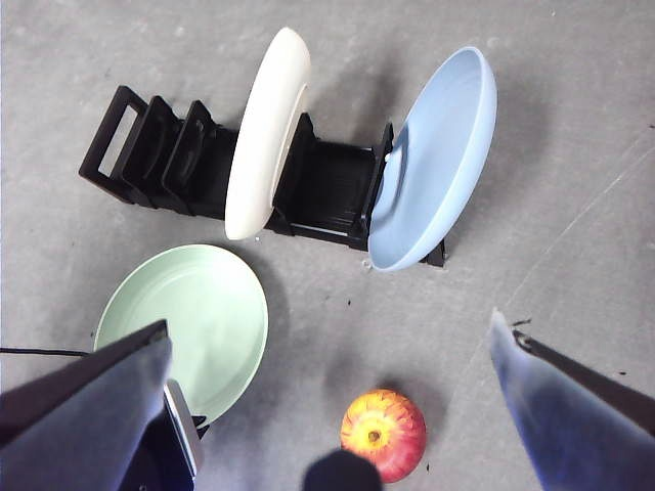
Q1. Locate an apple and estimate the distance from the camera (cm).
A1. [384, 433], 36.9 cm

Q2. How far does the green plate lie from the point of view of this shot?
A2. Roughly 50.9 cm from the viewpoint.

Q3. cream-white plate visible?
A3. yes

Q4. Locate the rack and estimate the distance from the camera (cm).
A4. [155, 153], 55.3 cm

